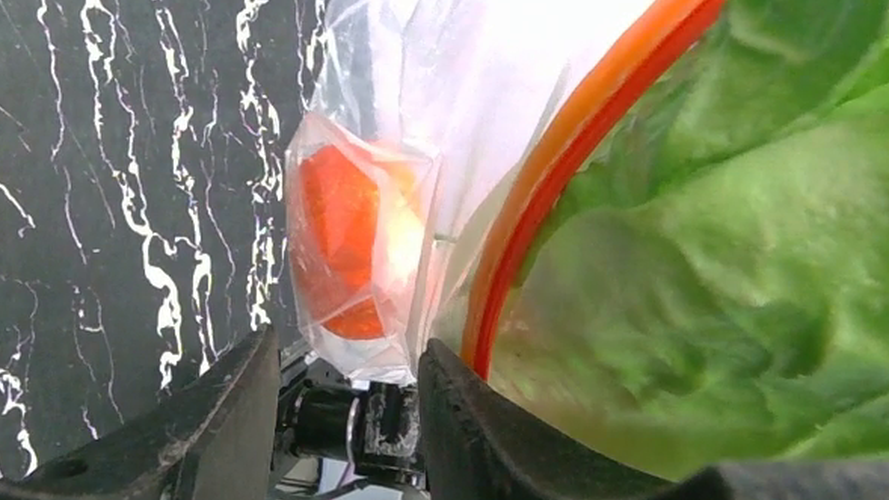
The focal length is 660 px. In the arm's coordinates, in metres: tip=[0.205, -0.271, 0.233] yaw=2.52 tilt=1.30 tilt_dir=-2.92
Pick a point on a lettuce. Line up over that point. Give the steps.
Lettuce: at (758, 302)
Spot straight below the gripper: (344, 345)
Offset right in the image ≈ -0.005 m (as if seen from straight overhead; perspective puts the point's pixel right of the landing spot)
Offset up in the image ≈ 0.015 m
Image right, in the arm's axes = (cos(yaw), sin(yaw)) = (cos(2.52), sin(2.52)) = (-0.813, 0.582)
Image up, in the arm's axes = (-sin(yaw), cos(yaw)) = (-0.582, -0.813)
Move = offset right × image right + offset up × image up = -0.005 × (-0.813, 0.582) + 0.015 × (-0.582, -0.813) = (-0.005, -0.015) m
New position = tip + move = (0.205, -0.271) + (-0.005, -0.015) = (0.200, -0.286) m
Length of the move = √((-0.005)² + (-0.015)²) = 0.016 m
Lined up before moving (within 0.02 m)? 0.016 < 0.02, so yes
